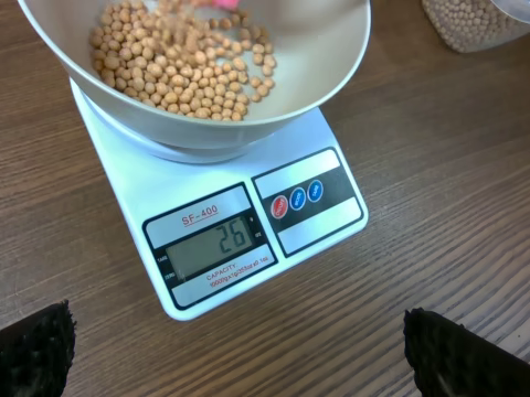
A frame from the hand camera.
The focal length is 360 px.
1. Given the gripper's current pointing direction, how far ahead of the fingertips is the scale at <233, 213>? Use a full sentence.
Projected onto the approach axis, the distance from the fingertips to the scale at <233, 213> comes to 0.125 m.
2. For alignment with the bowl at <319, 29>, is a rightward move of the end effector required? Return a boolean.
true
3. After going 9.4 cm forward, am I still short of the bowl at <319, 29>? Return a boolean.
true
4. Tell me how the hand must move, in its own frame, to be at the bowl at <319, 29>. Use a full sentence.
Using the gripper's own axes, the move from the fingertips to the bowl at <319, 29> is 0.044 m to the right, 0.070 m up and 0.168 m forward.
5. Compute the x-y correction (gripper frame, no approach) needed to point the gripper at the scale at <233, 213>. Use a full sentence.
The in-plane displacement from the gripper axis to the scale at <233, 213> amounts to 0.008 m to the left and 0.033 m down.
